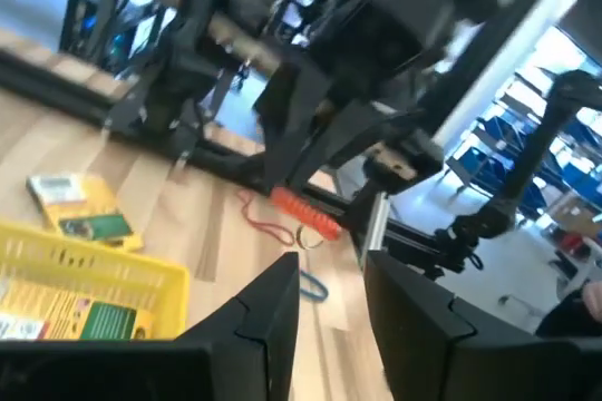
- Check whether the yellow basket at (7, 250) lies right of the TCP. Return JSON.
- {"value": false}
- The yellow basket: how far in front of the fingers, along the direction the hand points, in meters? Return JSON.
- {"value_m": 0.143}
